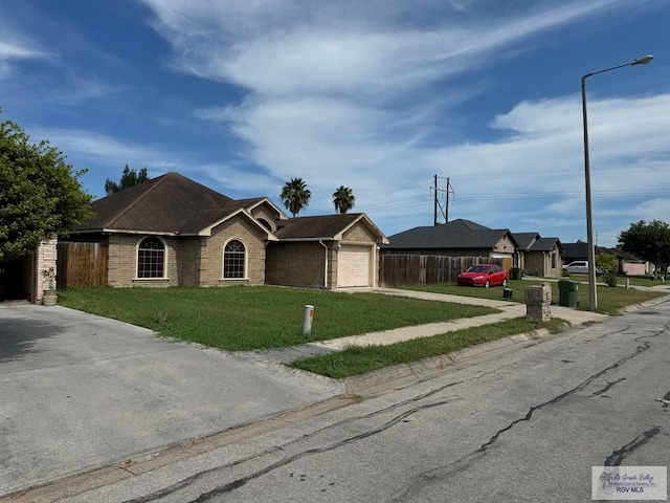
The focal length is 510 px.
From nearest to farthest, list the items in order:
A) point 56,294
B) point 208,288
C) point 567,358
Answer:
point 567,358
point 56,294
point 208,288

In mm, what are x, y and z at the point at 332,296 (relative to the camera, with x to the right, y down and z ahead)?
(-105, 1790, 20625)

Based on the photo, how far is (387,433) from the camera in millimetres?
5344

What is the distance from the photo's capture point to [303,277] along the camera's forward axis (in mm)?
26000

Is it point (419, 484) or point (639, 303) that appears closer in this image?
point (419, 484)

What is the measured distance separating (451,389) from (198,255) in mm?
17125

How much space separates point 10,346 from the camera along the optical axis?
8.78 meters

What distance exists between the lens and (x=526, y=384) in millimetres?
7586

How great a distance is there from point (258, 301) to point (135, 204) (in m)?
10.0

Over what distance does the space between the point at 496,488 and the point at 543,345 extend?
849 centimetres

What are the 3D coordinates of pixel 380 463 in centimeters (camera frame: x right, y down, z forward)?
(40, 186, 450)

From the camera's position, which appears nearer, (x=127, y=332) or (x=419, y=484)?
(x=419, y=484)

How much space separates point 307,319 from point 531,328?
21.3 feet

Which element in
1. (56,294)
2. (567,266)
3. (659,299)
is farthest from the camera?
(567,266)

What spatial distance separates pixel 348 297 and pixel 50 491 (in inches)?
660

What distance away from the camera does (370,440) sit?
16.8 ft

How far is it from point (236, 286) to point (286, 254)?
453 centimetres

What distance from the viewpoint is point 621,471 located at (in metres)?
4.32

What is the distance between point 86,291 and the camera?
18.6 m

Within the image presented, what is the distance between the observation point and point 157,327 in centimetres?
1080

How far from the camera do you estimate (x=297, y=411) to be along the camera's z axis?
624 centimetres

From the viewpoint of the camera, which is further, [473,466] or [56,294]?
[56,294]

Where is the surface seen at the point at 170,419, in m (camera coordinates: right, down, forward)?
(-1.82, 1.85, 5.64)
